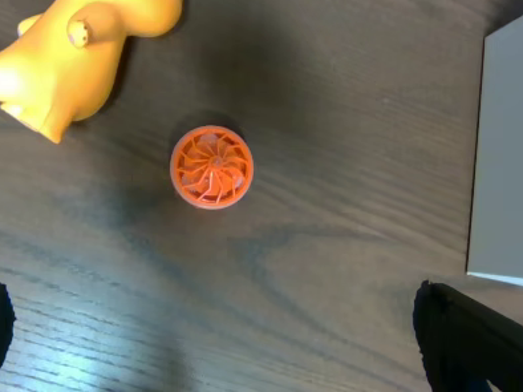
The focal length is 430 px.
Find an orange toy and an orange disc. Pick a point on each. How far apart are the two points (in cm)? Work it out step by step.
Orange toy: at (48, 75), depth ≈ 22.5 cm
Orange disc: at (213, 158), depth ≈ 26.2 cm
Difference in the image plane ≈ 9.7 cm
Depth difference = 26.2 - 22.5 = 3.7 cm
Total distance = √(difference in the image plane² + depth difference²) = √(9.7² + 3.7²) = 10.4 cm
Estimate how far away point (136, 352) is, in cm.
26.2
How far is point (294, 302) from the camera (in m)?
0.28
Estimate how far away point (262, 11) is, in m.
0.32
